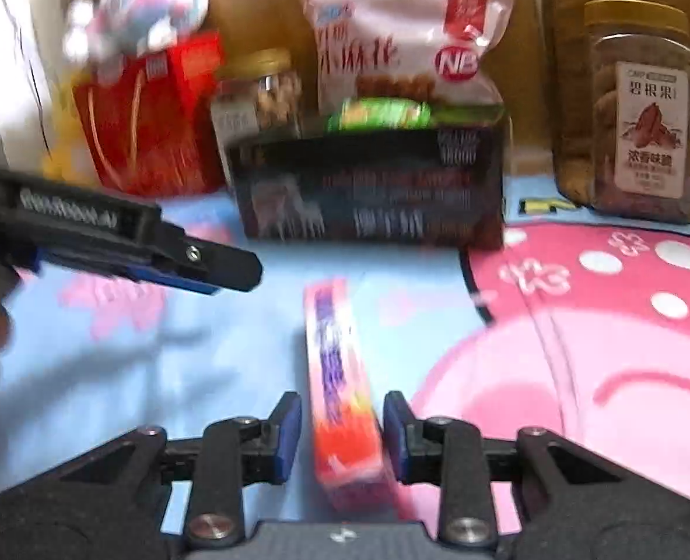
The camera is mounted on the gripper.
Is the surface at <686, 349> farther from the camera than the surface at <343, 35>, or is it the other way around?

the surface at <343, 35>

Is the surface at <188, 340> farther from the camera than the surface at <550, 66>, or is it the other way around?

the surface at <550, 66>

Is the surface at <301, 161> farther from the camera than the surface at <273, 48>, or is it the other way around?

the surface at <273, 48>

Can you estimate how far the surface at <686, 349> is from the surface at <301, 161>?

10.4in

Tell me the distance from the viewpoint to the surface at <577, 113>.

15.5in

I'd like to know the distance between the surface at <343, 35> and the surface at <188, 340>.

13.7in

